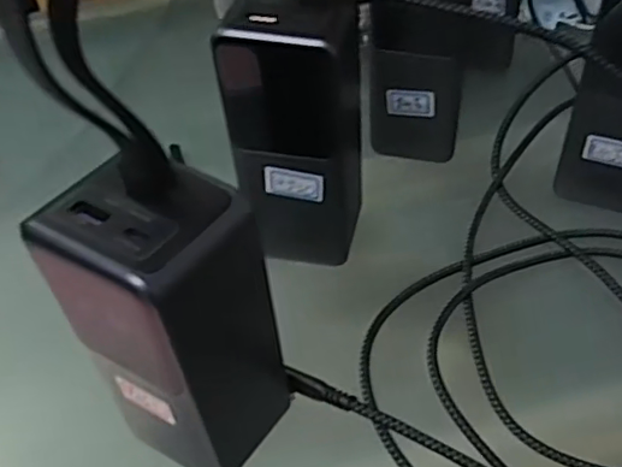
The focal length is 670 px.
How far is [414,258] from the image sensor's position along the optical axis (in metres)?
0.428

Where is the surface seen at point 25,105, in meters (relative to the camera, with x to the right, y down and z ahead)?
(-0.178, -0.078, 0.492)

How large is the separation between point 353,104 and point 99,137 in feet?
0.636

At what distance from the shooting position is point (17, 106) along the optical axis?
49.0 cm

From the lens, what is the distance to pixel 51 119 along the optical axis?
483 mm

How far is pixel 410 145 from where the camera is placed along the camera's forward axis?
424mm

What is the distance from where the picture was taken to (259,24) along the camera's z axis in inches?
11.53

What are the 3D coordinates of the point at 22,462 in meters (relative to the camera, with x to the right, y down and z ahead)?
(-0.119, 0.099, 0.300)

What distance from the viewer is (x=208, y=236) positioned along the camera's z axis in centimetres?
21.1

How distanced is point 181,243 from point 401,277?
242mm

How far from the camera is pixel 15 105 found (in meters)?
0.492

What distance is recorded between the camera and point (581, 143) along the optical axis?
37.0 cm

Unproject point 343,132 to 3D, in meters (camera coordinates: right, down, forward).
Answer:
(0.020, -0.049, 0.356)

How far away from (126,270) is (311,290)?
0.223 meters

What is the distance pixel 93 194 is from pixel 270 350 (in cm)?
9.0

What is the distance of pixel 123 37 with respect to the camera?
1.863ft
